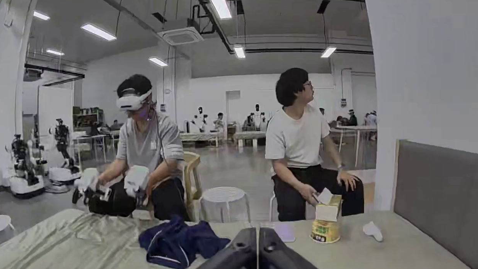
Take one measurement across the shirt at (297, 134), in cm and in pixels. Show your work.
Actual span ≈ 38.6 cm
Endpoints: (268, 126), (321, 141)
Span in pixels = √((321 - 268)² + (141 - 126)²) = 55 px
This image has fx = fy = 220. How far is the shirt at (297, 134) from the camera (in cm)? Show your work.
Depth = focal length · actual span / span in pixels = 220 · 38.6 / 55 = 154.4 cm
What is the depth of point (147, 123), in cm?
127.9
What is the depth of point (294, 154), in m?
1.468
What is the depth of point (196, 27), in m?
5.115
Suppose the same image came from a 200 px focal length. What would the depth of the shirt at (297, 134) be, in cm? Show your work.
Depth = focal length · actual span / span in pixels = 200 · 38.6 / 55 = 140.4 cm
